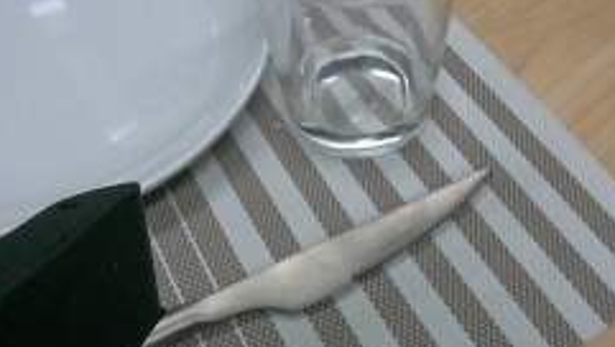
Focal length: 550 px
Could you tell me how far apart the point at [611, 29] and the round white ceramic plate at [16, 57] really are? [centimeters] Roughly 29.0 centimetres in a straight line.
Tell me how much more distant the point at [315, 179] is than the point at [133, 297]. [centimeters] by 14.4 centimetres
Give a pixel on the slim silver metal knife, and its distance along the optical axis in centimeters. [325, 258], 20.5 centimetres
is there a grey-and-white striped woven placemat here
Answer yes or no. Yes.
